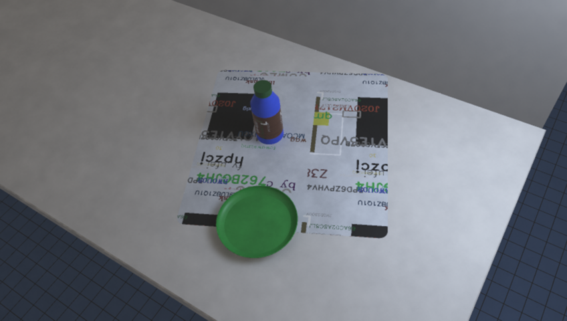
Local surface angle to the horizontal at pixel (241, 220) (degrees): 0
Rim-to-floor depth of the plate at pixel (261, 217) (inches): 0.4
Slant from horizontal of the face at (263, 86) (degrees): 0
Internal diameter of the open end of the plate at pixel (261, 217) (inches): 5.1
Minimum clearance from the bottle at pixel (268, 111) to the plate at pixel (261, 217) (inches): 3.8
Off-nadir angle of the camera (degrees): 37
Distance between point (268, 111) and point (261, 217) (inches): 6.9
